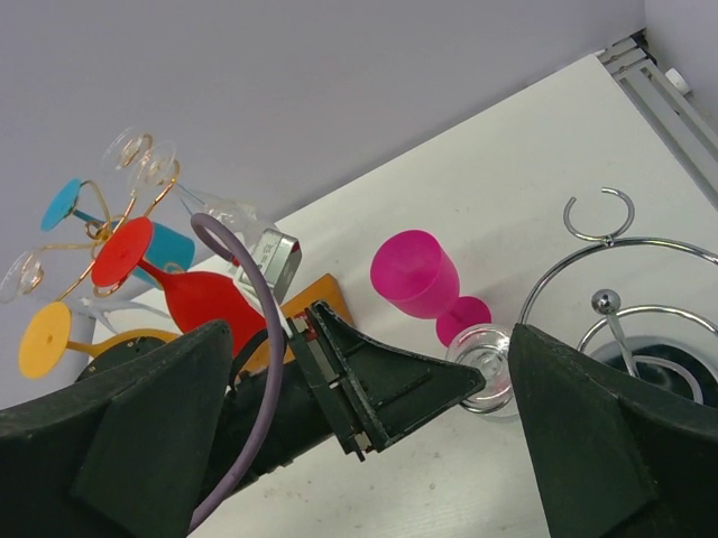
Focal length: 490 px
- Let me know the depth of the spot at pixel 80,209. [centimeters] Format: JSON
- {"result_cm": 57.5}
- how far is the spot at pixel 404,360 from the spot at pixel 359,349 in real life
[centimeters] Format: JSON
- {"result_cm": 3.1}
- Find out if the spot at pixel 458,358 is farther than 40 cm from the camera
Format: JSON
- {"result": false}
- Out of the spot at pixel 165,502 and the spot at pixel 264,197, which one is the farther away? Format: JSON
- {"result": "spot at pixel 264,197"}
- How far does the camera sit from the spot at pixel 404,360, in centimeters? Format: JSON
- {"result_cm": 31.7}
- i need the depth for the spot at pixel 359,349
[centimeters] Format: JSON
- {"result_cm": 31.3}
- What's the depth of the spot at pixel 410,402 in this frame, in centimeters? Format: JSON
- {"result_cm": 30.6}
